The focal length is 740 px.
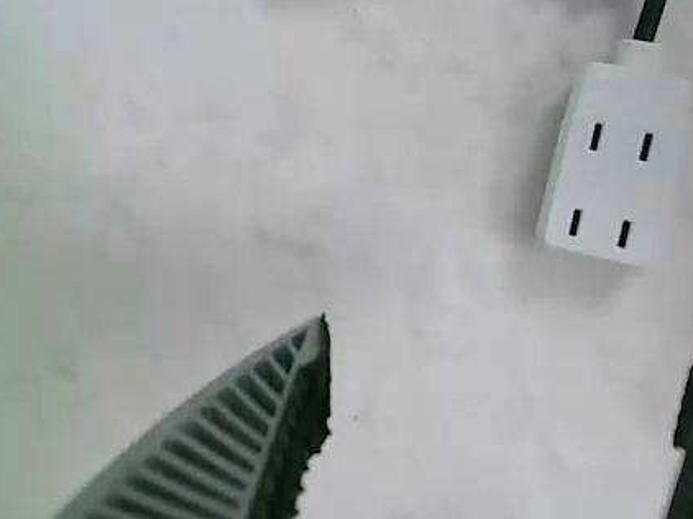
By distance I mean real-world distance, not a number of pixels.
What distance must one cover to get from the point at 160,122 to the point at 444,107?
0.08 meters

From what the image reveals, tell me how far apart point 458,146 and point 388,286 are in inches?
1.75

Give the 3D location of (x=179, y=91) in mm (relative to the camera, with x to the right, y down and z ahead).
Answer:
(-49, -49, 216)

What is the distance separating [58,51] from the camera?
222 millimetres

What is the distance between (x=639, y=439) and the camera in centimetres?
20.5

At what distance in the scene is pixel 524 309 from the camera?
8.10 inches

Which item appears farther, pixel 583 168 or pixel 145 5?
pixel 145 5

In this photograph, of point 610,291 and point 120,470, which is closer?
point 120,470

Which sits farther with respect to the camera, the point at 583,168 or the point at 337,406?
the point at 337,406

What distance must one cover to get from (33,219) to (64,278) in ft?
0.07

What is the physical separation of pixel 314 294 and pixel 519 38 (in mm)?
92

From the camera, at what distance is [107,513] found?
88 millimetres

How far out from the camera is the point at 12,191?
0.23 m

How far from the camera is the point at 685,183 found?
0.19 meters

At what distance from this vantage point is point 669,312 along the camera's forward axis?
0.653 ft

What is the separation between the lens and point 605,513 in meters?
0.21

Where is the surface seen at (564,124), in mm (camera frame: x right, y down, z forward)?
(58, -36, 192)
